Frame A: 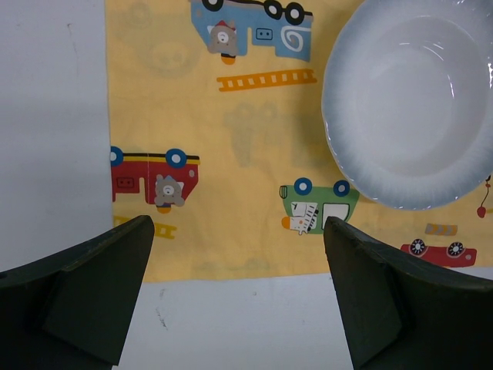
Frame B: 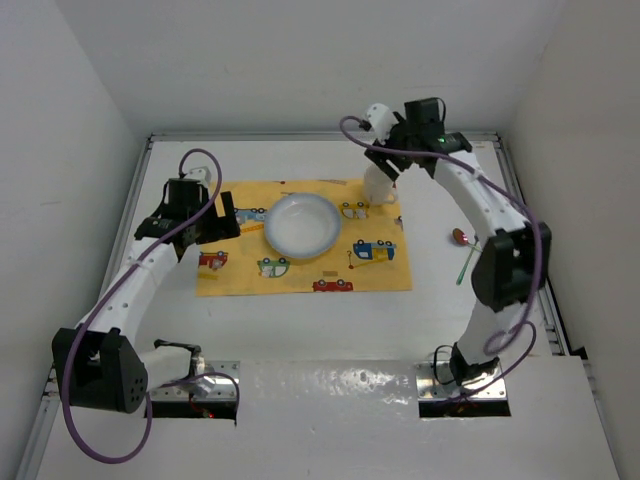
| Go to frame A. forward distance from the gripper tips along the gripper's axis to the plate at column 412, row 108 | 0.168m |
